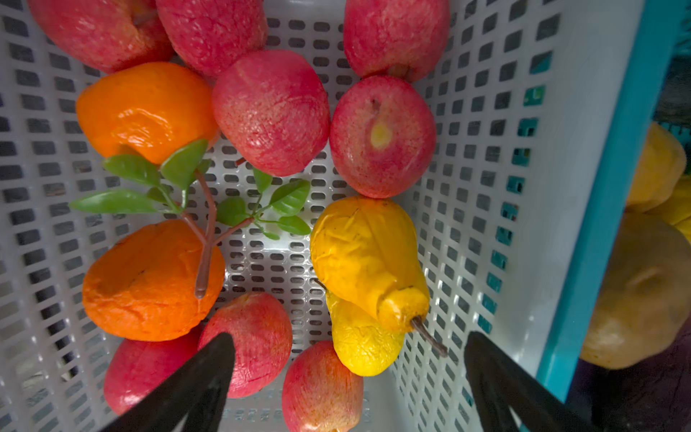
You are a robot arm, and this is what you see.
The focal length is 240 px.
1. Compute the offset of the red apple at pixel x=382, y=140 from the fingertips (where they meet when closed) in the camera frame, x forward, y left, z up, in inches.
(1.2, -0.7, 3.3)
